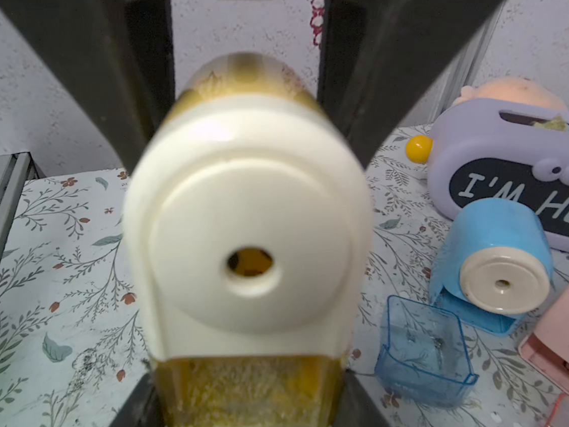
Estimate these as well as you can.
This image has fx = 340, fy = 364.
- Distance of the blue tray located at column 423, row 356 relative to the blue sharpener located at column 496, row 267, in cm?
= 7.8
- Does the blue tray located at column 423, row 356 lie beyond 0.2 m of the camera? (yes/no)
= yes
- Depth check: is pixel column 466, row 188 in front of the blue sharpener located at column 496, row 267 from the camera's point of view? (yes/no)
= no
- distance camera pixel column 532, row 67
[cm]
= 58.0
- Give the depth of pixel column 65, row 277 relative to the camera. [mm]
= 275
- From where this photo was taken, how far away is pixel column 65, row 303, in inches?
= 10.0
